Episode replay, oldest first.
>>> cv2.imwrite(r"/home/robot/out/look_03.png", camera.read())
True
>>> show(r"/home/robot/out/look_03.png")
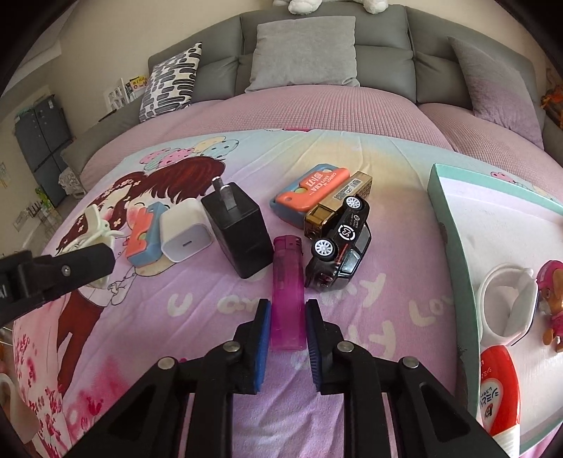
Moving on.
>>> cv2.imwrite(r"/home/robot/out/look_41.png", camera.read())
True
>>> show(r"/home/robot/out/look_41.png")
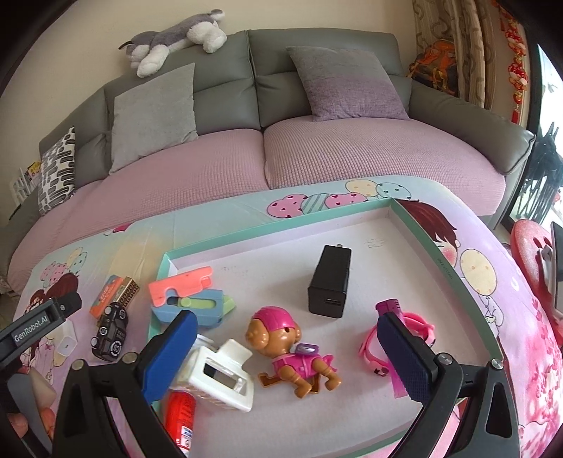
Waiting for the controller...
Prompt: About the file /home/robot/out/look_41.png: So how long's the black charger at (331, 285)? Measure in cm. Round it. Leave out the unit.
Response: 6

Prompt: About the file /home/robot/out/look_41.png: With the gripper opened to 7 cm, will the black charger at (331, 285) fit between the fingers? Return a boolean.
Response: True

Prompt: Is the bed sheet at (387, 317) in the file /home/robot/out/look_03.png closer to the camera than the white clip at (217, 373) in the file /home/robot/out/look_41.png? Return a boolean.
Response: True

